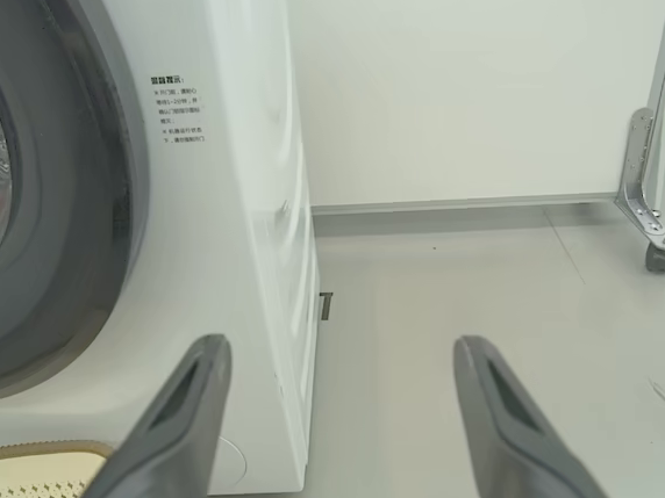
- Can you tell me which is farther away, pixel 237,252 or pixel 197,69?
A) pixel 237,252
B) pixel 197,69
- A
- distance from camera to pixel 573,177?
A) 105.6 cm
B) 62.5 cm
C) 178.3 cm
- A
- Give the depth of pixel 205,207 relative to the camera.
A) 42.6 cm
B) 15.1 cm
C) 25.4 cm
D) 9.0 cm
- A
